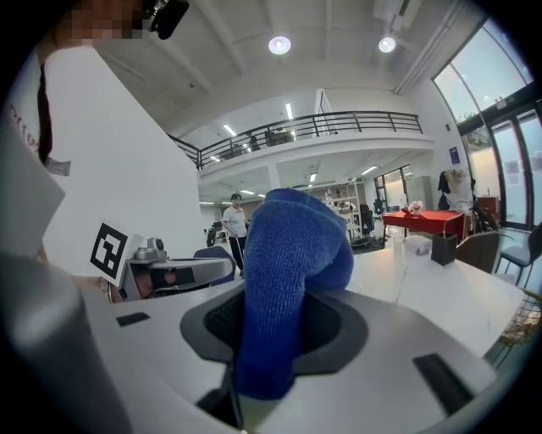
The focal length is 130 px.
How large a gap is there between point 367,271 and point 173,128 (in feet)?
22.132

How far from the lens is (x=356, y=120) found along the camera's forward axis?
2.836 m

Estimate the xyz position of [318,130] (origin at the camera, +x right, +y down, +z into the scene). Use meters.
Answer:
(1.247, -2.457, 3.122)

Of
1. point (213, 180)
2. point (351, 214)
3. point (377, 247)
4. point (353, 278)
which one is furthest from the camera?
point (213, 180)

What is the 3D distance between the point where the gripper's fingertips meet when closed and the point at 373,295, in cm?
46.1

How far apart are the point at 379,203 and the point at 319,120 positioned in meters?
5.520

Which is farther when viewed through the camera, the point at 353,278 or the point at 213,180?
the point at 213,180

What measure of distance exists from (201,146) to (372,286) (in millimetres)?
8964

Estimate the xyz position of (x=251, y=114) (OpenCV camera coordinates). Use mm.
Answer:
(-1009, -4741, 4880)

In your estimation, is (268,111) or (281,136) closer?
(281,136)

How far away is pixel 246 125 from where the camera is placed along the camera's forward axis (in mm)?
5560

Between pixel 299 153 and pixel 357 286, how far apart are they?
3.348 m

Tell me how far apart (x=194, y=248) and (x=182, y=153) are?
4.528 feet

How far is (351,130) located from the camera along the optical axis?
2.957 m

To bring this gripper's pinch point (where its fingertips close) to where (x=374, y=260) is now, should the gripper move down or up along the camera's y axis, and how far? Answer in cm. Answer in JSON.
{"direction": "down", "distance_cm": 16.9}

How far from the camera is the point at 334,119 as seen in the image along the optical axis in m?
2.990

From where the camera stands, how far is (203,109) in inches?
133.53

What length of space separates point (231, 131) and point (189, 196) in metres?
5.942

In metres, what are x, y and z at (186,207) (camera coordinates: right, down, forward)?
(-1.193, -0.141, 1.550)

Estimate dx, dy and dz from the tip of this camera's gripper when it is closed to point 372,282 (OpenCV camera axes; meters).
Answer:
(0.389, 0.200, 0.288)

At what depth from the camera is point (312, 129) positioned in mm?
3381

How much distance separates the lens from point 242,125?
18.338 ft

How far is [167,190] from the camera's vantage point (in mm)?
1234

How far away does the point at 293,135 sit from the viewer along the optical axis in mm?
3513

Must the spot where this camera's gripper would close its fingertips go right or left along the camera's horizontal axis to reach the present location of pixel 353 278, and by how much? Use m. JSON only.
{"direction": "right", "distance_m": 0.343}

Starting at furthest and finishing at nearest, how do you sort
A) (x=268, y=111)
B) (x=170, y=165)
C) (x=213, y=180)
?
(x=268, y=111)
(x=213, y=180)
(x=170, y=165)
